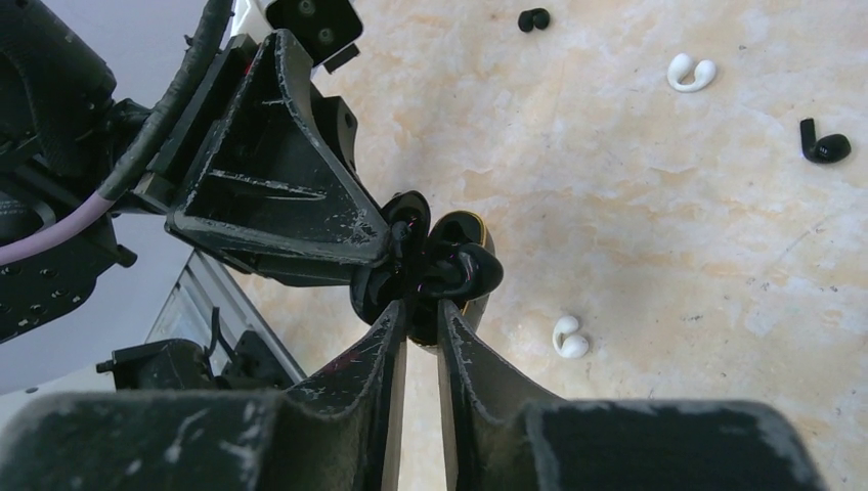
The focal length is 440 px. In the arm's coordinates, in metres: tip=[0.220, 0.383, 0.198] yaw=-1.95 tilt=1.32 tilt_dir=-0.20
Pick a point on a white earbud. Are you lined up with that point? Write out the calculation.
White earbud: at (570, 345)
Spot straight below the gripper: (588, 367)
Error right in the picture ~ -0.005 m
Error up in the picture ~ 0.013 m
Picture right, in the arm's axes = (cos(yaw), sin(yaw)) = (cos(-1.95), sin(-1.95)) = (-0.370, -0.929)
Picture up, in the arm's axes = (-sin(yaw), cos(yaw)) = (0.929, -0.370)
Move = error right * picture right + error up * picture up = -0.005 * (-0.370, -0.929) + 0.013 * (0.929, -0.370) = (0.014, 0.000) m
New position = tip + move = (0.220, 0.383) + (0.014, 0.000) = (0.234, 0.383) m
Distance to move = sqrt(0.014**2 + 0.000**2) = 0.014 m
Lined up (within 0.02 m)? 0.014 < 0.02, so yes
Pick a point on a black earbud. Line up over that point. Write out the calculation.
Black earbud: at (827, 150)
Spot straight below the gripper: (588, 367)
Error right in the picture ~ 0.148 m
Error up in the picture ~ 0.100 m
Picture right, in the arm's axes = (cos(yaw), sin(yaw)) = (cos(-1.95), sin(-1.95)) = (-0.370, -0.929)
Picture up, in the arm's axes = (-sin(yaw), cos(yaw)) = (0.929, -0.370)
Move = error right * picture right + error up * picture up = 0.148 * (-0.370, -0.929) + 0.100 * (0.929, -0.370) = (0.038, -0.174) m
New position = tip + move = (0.220, 0.383) + (0.038, -0.174) = (0.258, 0.209) m
Distance to move = sqrt(0.038**2 + (-0.174)**2) = 0.178 m
Lined up before moving (within 0.02 m)? 0.178 >= 0.02, so no
